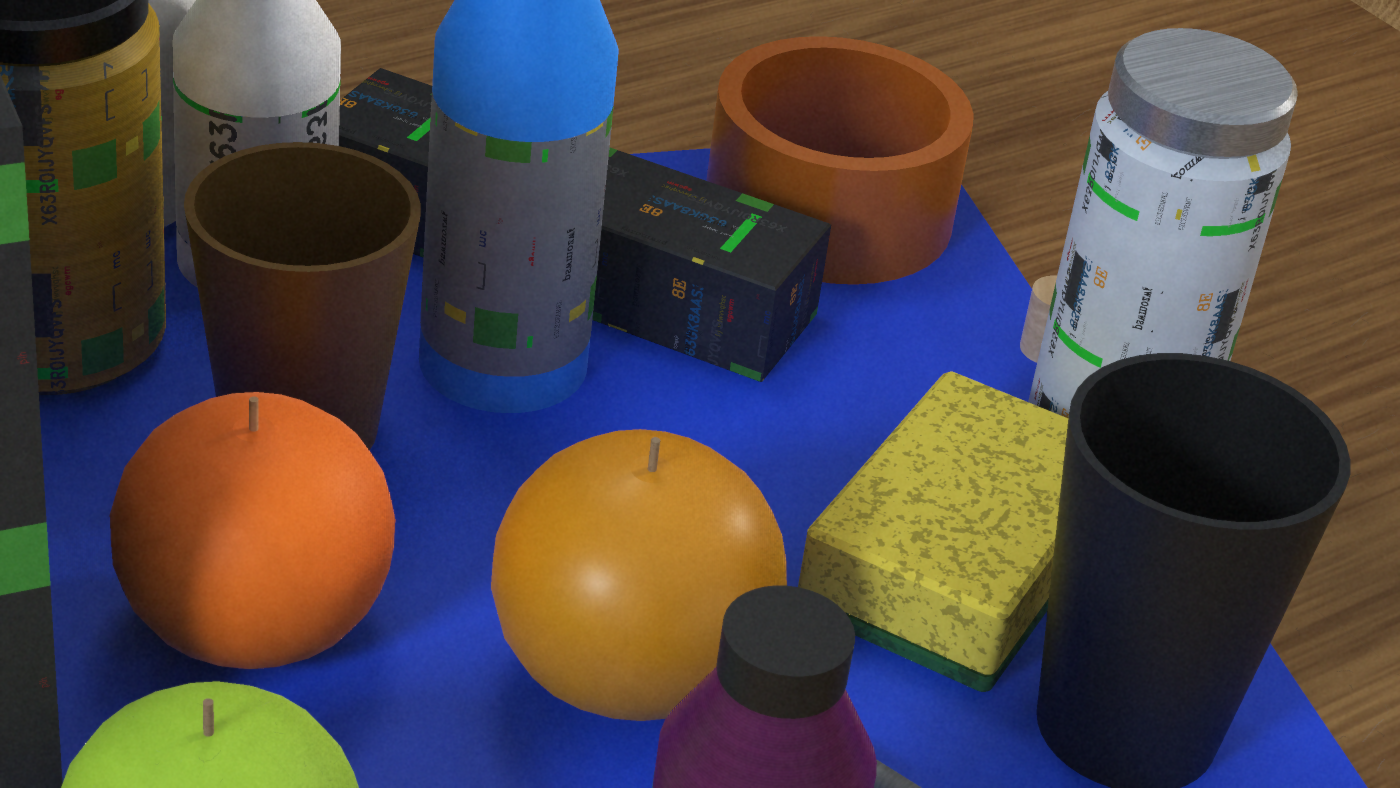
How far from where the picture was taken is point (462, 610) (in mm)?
762

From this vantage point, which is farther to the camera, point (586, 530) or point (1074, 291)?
point (1074, 291)

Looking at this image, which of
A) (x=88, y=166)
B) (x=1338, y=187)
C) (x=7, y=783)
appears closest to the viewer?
(x=7, y=783)

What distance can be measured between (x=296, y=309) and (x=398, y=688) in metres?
0.115

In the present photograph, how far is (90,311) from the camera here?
2.628 ft

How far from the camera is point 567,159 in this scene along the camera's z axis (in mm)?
786

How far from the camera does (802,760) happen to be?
579 millimetres

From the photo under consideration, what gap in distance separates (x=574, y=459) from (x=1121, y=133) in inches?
7.82

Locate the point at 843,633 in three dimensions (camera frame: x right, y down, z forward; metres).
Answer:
(0.032, 0.054, 0.579)

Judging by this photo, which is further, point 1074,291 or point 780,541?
point 1074,291

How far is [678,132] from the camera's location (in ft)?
3.249

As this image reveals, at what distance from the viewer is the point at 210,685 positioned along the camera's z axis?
24.99 inches

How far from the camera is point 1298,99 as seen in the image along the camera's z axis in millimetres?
1063

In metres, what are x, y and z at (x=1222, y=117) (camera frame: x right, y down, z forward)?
(0.153, -0.081, 0.755)

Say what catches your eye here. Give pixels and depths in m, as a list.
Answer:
- cup [296, 308]: 0.753 m

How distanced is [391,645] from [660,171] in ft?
0.730

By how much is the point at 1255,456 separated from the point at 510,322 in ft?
0.785

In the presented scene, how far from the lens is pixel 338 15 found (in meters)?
1.034
